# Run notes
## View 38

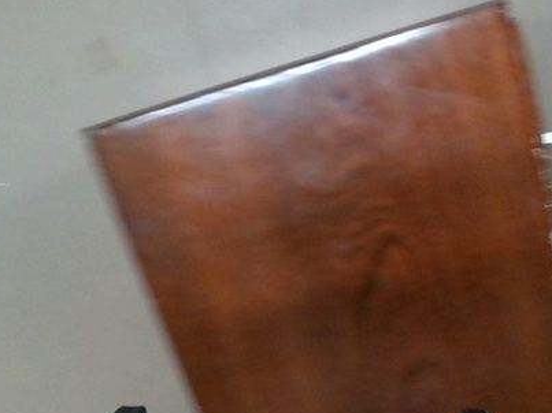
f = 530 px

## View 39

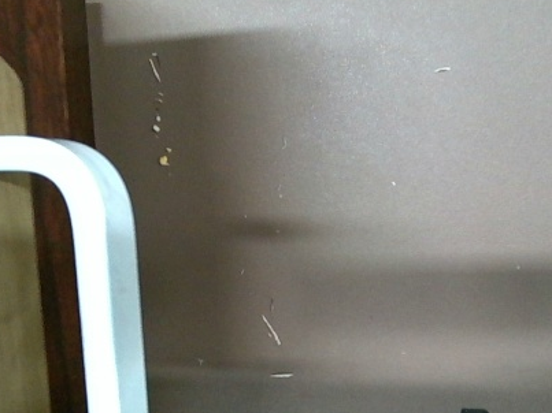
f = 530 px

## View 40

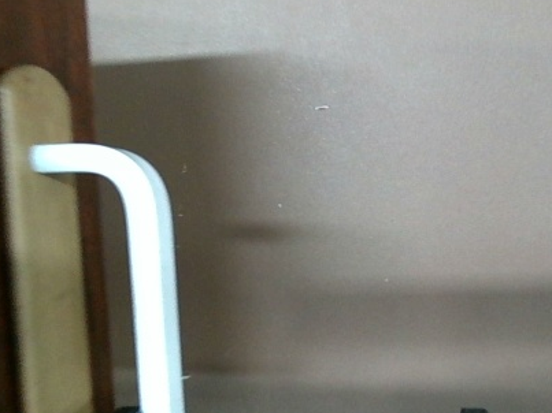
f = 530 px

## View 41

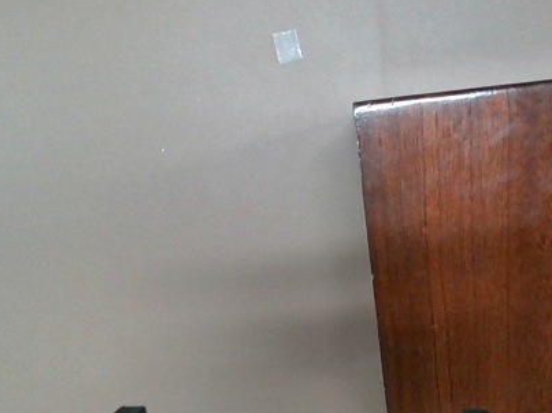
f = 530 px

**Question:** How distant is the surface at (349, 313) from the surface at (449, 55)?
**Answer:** About 29cm

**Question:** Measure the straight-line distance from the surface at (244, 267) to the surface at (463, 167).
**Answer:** About 30cm

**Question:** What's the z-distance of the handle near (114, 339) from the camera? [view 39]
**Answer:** About 11cm

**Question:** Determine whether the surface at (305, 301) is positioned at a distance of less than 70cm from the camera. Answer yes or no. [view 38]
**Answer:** Yes

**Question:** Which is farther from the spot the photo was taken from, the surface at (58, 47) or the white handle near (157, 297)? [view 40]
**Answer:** The surface at (58, 47)

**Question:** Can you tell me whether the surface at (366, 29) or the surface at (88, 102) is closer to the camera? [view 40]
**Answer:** The surface at (88, 102)

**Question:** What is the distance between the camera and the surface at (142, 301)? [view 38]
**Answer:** About 58cm

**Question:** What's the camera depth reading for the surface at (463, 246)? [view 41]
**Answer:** About 33cm

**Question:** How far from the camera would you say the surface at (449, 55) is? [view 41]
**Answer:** About 52cm

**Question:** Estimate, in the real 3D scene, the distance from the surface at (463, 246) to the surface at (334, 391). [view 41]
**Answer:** About 31cm

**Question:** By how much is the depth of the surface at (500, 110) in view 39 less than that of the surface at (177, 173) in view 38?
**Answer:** 10cm

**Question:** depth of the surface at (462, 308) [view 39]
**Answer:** About 24cm

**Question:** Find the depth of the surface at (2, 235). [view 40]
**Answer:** About 15cm

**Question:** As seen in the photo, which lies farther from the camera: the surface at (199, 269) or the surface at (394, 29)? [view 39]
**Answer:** The surface at (199, 269)

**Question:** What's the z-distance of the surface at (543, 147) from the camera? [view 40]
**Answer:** About 26cm

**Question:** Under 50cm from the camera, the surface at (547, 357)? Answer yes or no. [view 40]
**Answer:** Yes

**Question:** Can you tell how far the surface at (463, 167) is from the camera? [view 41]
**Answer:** About 33cm

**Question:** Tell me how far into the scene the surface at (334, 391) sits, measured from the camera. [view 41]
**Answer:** About 57cm

